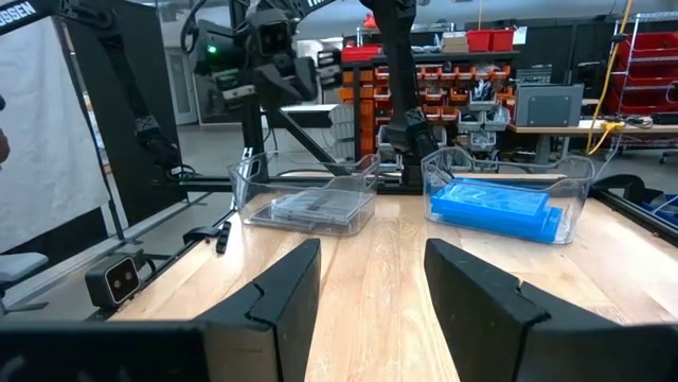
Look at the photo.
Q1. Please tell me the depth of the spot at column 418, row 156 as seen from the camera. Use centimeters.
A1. 71.9

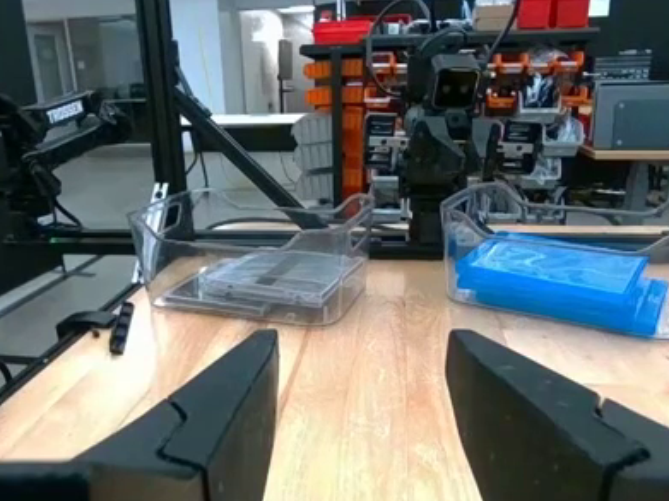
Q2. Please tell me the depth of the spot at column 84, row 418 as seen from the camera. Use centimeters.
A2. 41.7

